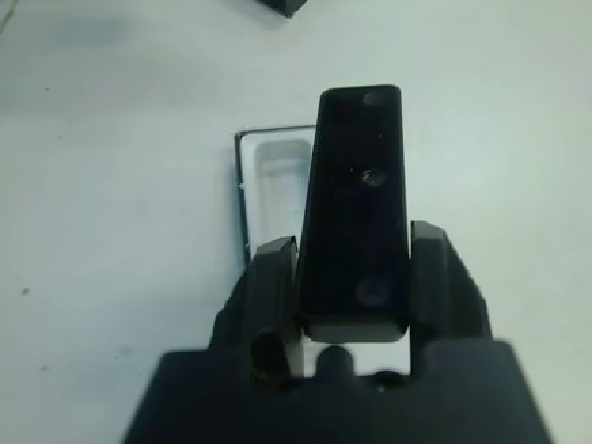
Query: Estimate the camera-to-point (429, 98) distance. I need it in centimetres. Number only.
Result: 24.4
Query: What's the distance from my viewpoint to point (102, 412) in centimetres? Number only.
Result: 18.7
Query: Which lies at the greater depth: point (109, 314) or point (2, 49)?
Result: point (2, 49)
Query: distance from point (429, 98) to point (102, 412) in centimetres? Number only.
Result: 24.0
